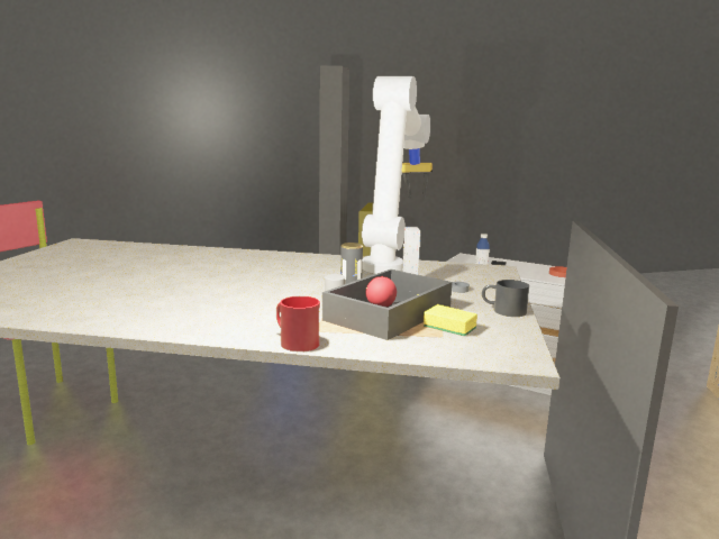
dist the can at (352, 262) to the box at (411, 249) - 0.18 meters
the mug at (299, 322) z-depth - 1.22 meters
lens-to-sponge at (451, 320) distance - 1.36 meters
camera-to-can at (352, 262) distance - 1.70 meters
farther of the surface at (555, 402) and the box at (411, 249) - The surface at (555, 402)
the mug at (299, 322) → the sponge at (451, 320) length - 0.37 meters
range to the surface at (343, 261) - 1.71 meters
